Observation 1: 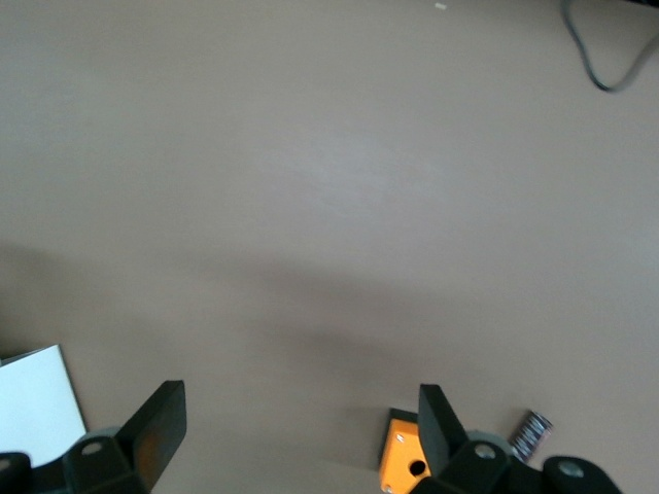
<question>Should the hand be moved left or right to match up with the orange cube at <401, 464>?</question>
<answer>For alignment with the orange cube at <401, 464>, the direction of travel is right.</answer>
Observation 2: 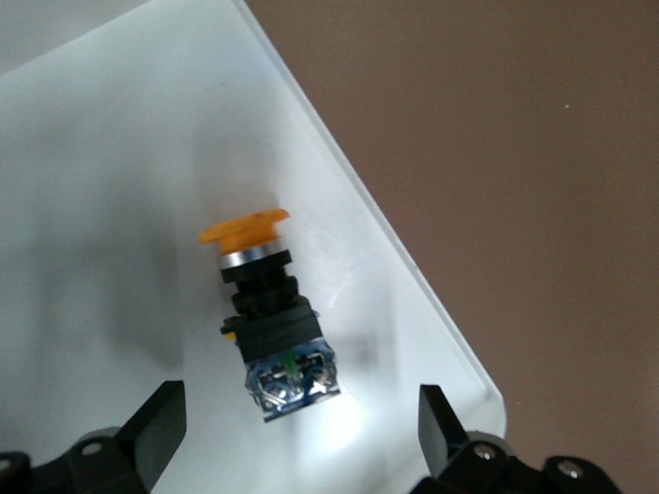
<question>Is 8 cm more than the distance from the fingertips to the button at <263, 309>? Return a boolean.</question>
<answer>True</answer>
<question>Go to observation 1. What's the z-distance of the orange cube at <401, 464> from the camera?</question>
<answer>The distance from the camera to the orange cube at <401, 464> is 47.6 cm.</answer>
